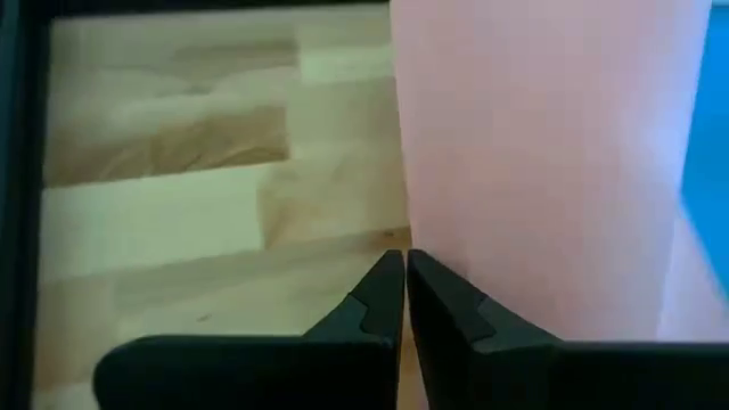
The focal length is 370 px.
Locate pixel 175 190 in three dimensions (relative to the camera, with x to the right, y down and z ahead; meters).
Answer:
(-0.096, -0.009, 0.184)

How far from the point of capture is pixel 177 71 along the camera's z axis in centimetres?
20.4

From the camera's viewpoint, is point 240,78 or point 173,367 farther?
point 240,78

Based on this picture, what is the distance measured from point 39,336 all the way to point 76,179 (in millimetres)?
73

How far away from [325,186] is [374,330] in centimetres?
14.0

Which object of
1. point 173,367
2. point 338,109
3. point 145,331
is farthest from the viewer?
point 338,109

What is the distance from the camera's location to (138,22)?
0.209 metres

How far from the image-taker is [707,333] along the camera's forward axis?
0.197m

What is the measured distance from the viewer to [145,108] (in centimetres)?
19.5

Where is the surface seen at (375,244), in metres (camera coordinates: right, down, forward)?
(0.004, 0.018, 0.189)

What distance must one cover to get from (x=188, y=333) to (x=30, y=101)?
0.453 ft

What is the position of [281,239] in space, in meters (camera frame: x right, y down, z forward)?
(-0.043, 0.015, 0.183)

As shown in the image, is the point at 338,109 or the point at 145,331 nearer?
the point at 145,331

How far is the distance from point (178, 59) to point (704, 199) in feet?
1.064

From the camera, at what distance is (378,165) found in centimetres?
20.3

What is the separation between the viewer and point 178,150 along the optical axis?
19.0cm

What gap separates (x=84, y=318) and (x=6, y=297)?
28mm

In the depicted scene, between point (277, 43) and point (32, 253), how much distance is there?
0.162m

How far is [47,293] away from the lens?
16.2cm

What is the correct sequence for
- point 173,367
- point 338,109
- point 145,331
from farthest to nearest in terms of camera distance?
point 338,109
point 145,331
point 173,367

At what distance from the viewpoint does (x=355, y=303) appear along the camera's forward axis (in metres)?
0.072

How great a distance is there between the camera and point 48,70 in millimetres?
192
